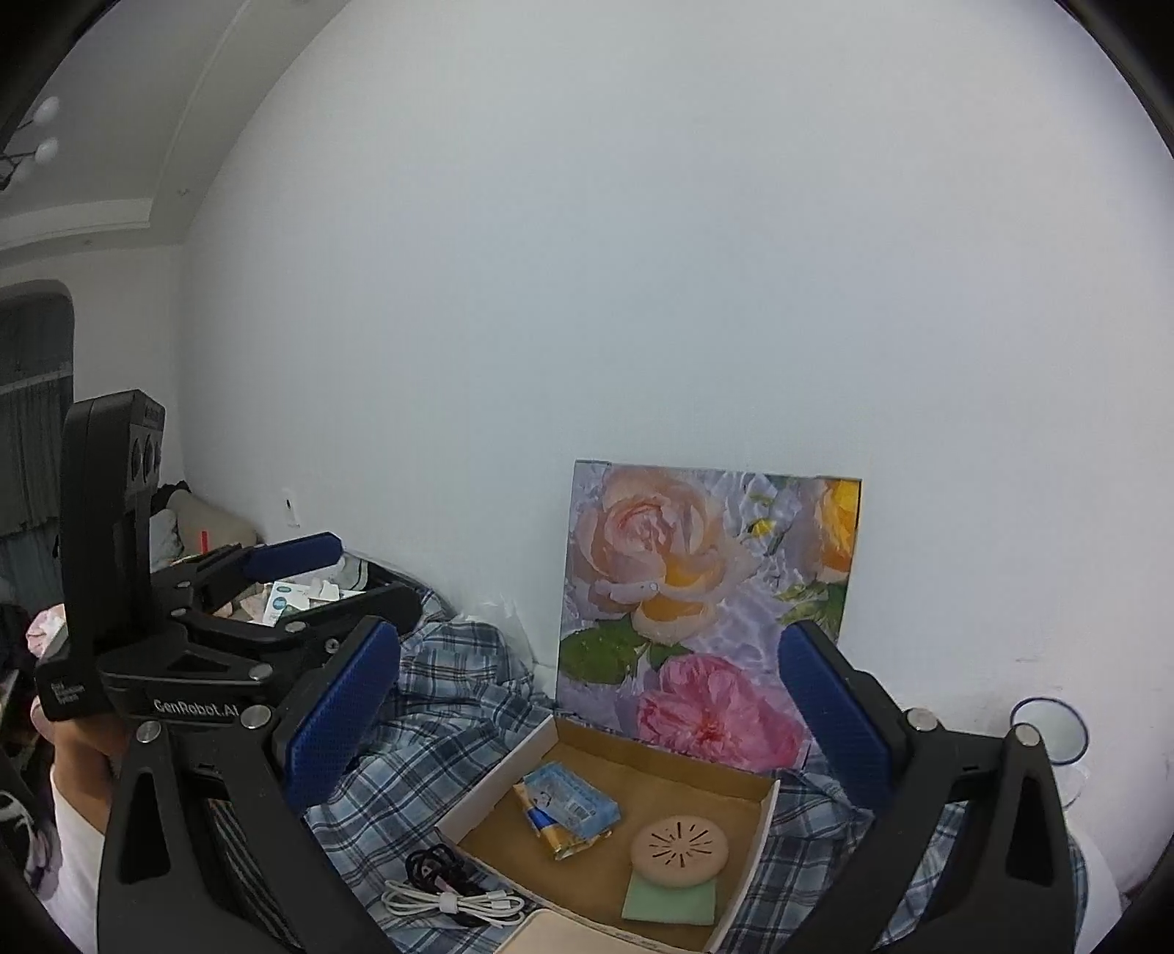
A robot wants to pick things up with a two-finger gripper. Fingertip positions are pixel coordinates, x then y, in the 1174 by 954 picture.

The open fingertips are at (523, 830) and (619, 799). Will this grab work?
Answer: Yes

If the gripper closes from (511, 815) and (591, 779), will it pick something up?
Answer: Yes

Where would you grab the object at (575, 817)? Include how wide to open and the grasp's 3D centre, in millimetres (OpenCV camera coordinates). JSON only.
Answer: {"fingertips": [[520, 823], [600, 787]], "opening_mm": 80, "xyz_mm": [-20, 274, 322]}

